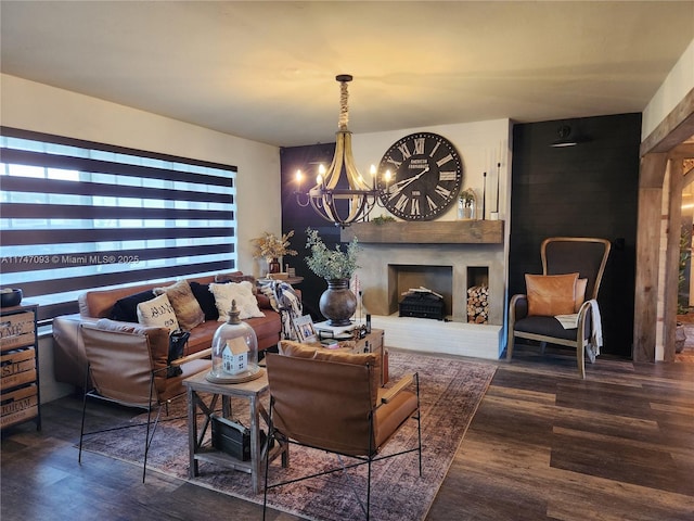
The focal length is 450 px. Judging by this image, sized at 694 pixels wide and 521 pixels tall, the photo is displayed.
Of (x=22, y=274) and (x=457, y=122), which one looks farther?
(x=457, y=122)

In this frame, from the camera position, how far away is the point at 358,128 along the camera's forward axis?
5.27 m

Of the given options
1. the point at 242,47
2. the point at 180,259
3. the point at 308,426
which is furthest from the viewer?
the point at 180,259

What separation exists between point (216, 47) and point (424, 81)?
1.60 metres

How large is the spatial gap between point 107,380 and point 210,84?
7.54 feet

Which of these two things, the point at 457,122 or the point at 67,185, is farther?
the point at 457,122

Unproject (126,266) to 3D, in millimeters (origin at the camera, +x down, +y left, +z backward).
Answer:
(57, 2110, -4273)

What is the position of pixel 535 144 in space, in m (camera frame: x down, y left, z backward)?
(-1.30, -2.12, -5.03)

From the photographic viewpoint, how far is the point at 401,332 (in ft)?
16.9

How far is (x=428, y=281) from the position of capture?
5637mm

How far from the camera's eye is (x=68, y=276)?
379 centimetres

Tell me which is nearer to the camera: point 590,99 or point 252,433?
point 252,433

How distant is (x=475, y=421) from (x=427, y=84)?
2.62 meters

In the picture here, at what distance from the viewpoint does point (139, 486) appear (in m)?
2.44

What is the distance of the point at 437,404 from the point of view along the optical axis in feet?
11.6

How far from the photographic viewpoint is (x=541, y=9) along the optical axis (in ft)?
7.63

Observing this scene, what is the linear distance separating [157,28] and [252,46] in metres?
0.54

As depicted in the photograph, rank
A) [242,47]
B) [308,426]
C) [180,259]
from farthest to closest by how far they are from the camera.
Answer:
[180,259]
[242,47]
[308,426]

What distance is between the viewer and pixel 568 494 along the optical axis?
237 centimetres

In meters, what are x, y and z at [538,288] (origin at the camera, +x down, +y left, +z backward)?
(0.29, -2.02, -4.73)

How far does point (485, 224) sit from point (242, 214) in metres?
2.99

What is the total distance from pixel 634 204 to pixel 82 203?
5385 mm

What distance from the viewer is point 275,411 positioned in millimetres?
2213
